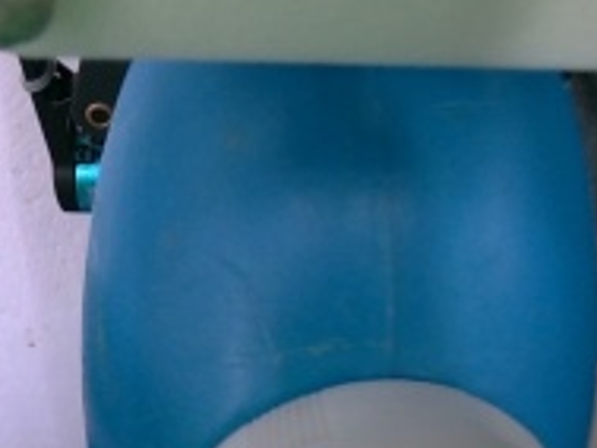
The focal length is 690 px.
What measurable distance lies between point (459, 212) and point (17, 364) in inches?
11.35

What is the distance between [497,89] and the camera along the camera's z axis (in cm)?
7.4

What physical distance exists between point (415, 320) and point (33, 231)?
0.258m

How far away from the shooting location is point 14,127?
0.281 metres

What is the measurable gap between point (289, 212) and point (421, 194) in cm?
1.4

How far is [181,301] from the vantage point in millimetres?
88

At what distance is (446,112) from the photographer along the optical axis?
0.072 metres

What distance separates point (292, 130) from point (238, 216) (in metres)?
0.010

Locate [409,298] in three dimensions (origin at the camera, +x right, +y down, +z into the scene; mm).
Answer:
(11, 8, 70)

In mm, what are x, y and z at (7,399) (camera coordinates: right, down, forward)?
(-140, 84, 313)

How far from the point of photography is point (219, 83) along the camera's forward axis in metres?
0.073

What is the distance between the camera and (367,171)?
70mm

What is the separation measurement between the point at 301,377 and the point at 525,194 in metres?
0.030

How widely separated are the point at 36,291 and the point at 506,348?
0.269m

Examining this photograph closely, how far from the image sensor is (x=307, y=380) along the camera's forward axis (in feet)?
0.226

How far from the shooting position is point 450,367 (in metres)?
0.071

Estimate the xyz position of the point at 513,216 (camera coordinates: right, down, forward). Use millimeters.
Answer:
(22, -1, 73)

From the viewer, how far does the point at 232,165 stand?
2.78 inches
